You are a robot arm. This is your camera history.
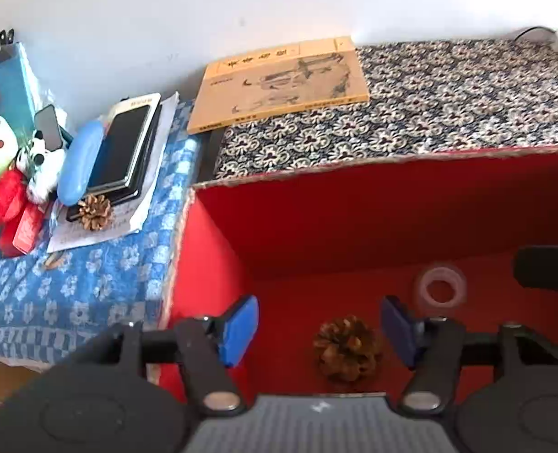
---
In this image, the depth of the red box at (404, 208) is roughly 19.8 cm.
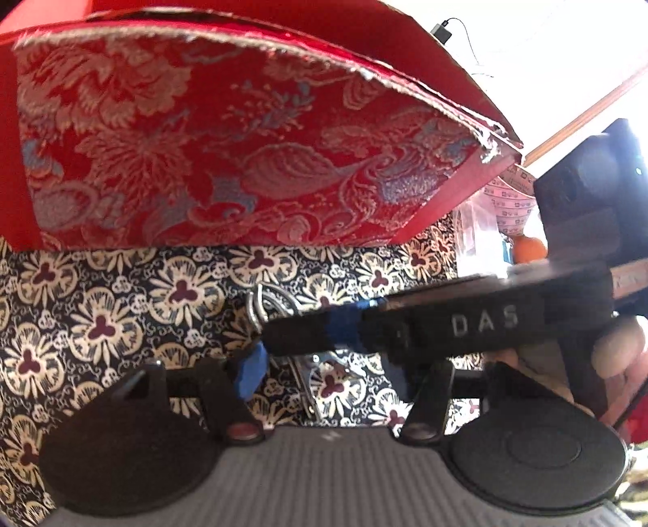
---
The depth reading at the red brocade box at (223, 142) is 9.6 cm.
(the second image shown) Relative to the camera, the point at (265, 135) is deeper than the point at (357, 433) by 3.9 cm.
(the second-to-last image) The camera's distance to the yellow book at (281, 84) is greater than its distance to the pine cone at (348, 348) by 23.7 cm.
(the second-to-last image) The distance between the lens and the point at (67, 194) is 41.0 cm.
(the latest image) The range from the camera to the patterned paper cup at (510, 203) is 29.1 cm.
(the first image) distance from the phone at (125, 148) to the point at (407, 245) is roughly 40.5 cm
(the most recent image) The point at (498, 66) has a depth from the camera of 69.3 cm.
